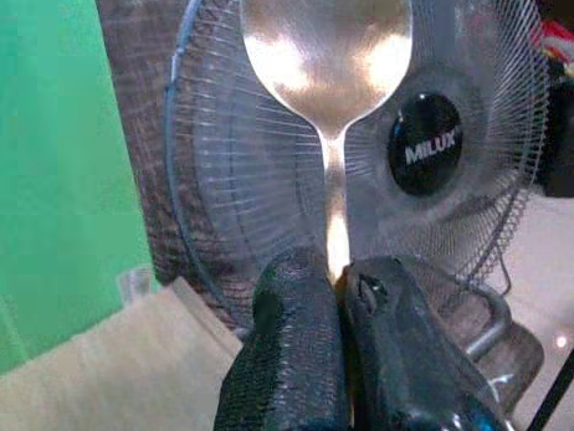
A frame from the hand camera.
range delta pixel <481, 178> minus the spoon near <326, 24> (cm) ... 42
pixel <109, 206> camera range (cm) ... 30
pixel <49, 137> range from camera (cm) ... 26
